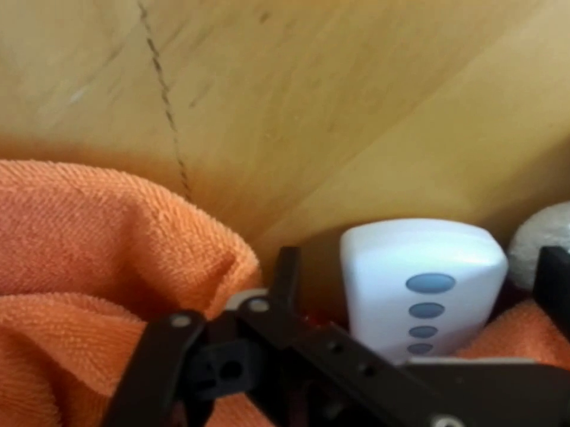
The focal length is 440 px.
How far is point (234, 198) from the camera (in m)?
0.16
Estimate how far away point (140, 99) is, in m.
0.14
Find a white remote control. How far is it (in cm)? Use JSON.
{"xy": [423, 281], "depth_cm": 15.4}
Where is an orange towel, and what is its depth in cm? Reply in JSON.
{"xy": [92, 243], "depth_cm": 15.8}
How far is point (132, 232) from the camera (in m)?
0.15
